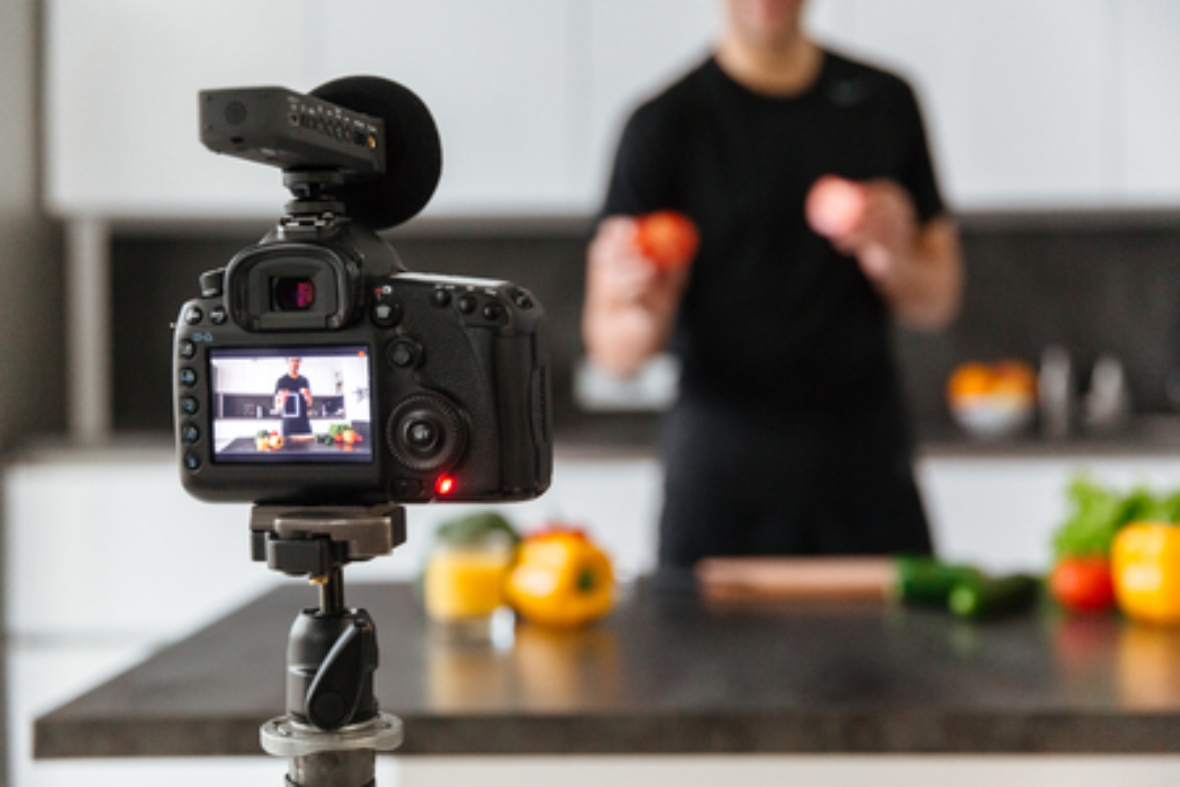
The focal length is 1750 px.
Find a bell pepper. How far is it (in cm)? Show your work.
Location: (559, 578)
Edges: (510, 570), (612, 586)
Span in the image = sqrt((612 - 510)^2 + (586 - 570)^2) = 103 px
Real span: about 7.9 cm
Distance = focal length * real span / span in the image = 1750 * 7.9 / 103 = 134.2 cm
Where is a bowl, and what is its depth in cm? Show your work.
Location: (995, 415)
Edges: (953, 415), (1034, 413)
Span in the image = sqrt((1034 - 953)^2 + (415 - 413)^2) = 81 px
Real span: about 12.1 cm
Distance = focal length * real span / span in the image = 1750 * 12.1 / 81 = 261.4 cm
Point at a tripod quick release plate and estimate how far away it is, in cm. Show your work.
Location: (323, 536)
Edges: (250, 541), (405, 531)
Span in the image = sqrt((405 - 250)^2 + (541 - 531)^2) = 155 px
Real span: about 6.6 cm
Distance = focal length * real span / span in the image = 1750 * 6.6 / 155 = 74.5 cm
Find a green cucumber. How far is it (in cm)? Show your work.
Location: (995, 596)
Edges: (947, 602), (1039, 588)
Span in the image = sqrt((1039 - 947)^2 + (602 - 588)^2) = 93 px
Real span: about 7.2 cm
Distance = focal length * real span / span in the image = 1750 * 7.2 / 93 = 135.5 cm
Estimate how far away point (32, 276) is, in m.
2.623
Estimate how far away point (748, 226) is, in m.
1.809
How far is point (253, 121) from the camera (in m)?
0.696
